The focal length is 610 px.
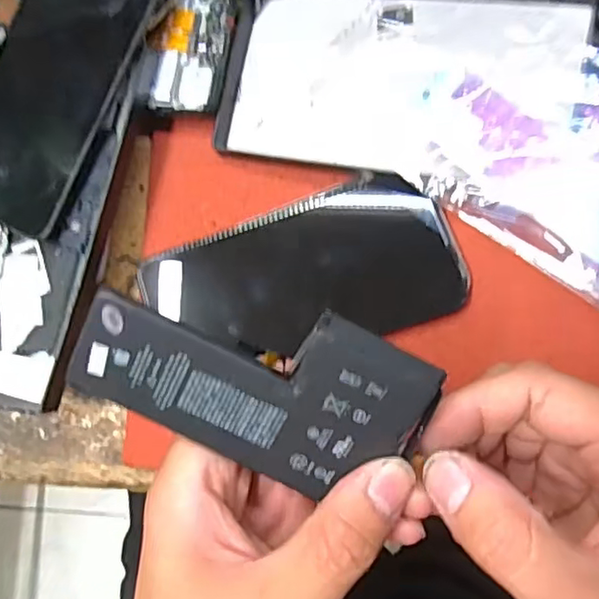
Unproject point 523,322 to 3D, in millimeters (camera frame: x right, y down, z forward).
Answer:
(110, 11, 301)

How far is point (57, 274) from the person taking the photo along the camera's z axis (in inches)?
12.21

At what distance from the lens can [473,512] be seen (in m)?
0.186

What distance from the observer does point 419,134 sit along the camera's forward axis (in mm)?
290

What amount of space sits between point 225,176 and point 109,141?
61 mm

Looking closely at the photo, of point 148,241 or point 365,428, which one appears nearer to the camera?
point 365,428

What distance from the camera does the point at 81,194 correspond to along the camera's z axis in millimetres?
305

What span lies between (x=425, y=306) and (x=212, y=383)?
140 mm

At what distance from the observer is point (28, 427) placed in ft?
1.071

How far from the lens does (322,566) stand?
185 mm

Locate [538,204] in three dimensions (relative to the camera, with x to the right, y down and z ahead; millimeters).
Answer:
(107, -42, 273)

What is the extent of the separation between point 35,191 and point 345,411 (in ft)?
0.657

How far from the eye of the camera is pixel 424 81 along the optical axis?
289 mm

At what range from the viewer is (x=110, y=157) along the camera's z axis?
0.307 m

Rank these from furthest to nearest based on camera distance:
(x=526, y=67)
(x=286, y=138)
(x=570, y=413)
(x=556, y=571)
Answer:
(x=286, y=138)
(x=526, y=67)
(x=570, y=413)
(x=556, y=571)

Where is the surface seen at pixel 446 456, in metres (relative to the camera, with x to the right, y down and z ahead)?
(0.048, 0.051, 0.200)

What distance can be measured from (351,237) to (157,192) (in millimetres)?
112

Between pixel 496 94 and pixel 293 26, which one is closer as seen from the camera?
pixel 496 94

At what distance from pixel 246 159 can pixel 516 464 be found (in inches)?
7.90

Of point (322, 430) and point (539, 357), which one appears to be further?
point (539, 357)

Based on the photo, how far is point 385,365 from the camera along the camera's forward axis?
18.8 centimetres

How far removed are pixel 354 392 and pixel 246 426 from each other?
0.038 meters

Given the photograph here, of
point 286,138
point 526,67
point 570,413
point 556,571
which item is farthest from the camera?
point 286,138
